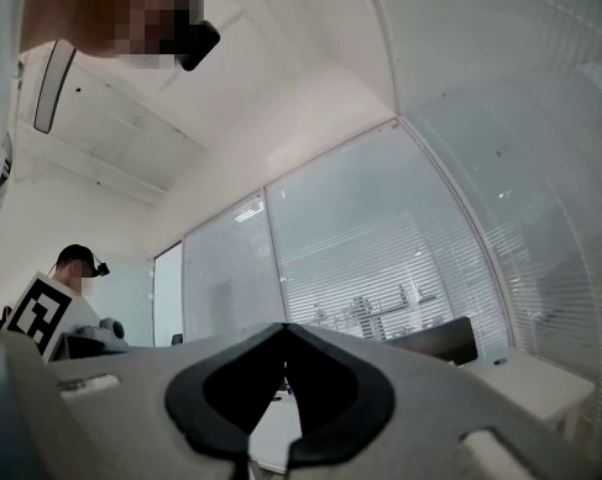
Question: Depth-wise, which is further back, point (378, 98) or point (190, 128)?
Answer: Point (190, 128).

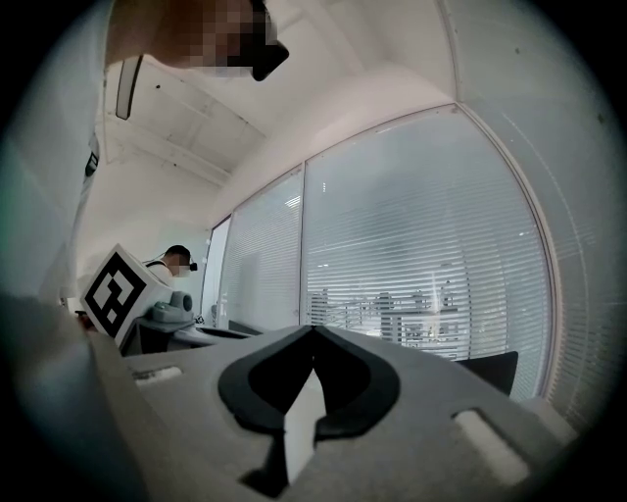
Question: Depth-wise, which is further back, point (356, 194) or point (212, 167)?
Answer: Point (212, 167).

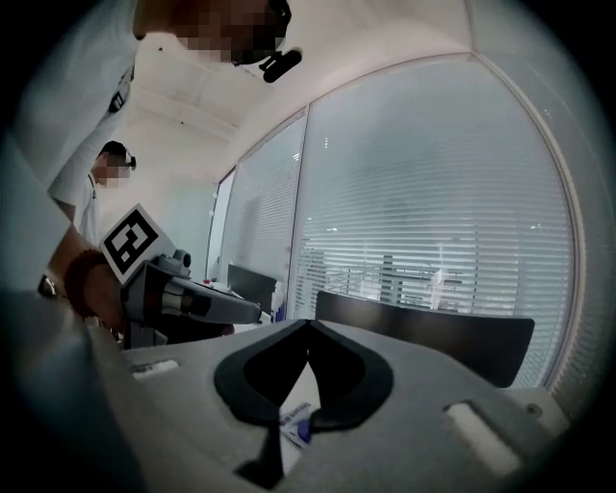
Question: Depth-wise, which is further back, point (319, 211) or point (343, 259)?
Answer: Point (319, 211).

